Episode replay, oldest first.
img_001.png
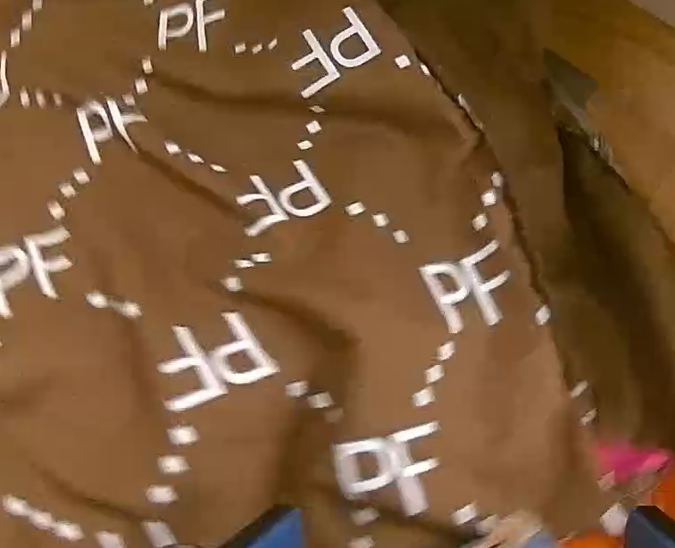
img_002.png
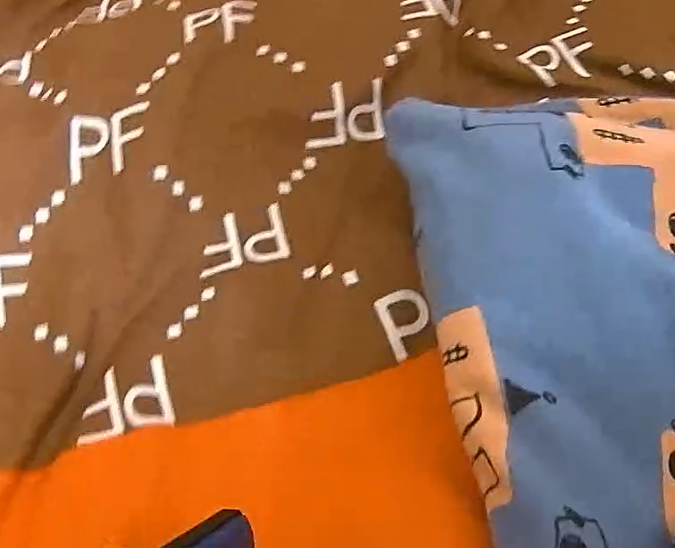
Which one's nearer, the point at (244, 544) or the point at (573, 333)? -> The point at (244, 544)
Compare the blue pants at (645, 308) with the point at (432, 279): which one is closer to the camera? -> The blue pants at (645, 308)
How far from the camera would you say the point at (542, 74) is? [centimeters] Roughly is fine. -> 25 cm
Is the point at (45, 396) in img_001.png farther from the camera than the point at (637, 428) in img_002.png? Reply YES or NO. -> YES
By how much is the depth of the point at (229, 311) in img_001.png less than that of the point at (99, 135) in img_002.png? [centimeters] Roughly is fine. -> 3 cm
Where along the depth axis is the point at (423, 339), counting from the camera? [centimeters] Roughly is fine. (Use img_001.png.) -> 21 cm
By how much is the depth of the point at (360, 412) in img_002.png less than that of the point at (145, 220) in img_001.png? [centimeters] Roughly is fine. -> 3 cm
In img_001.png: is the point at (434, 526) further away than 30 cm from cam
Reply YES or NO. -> NO
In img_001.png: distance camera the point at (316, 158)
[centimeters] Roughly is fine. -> 23 cm
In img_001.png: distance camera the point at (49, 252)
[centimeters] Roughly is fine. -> 21 cm
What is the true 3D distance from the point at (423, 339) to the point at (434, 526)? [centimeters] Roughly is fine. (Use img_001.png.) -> 6 cm
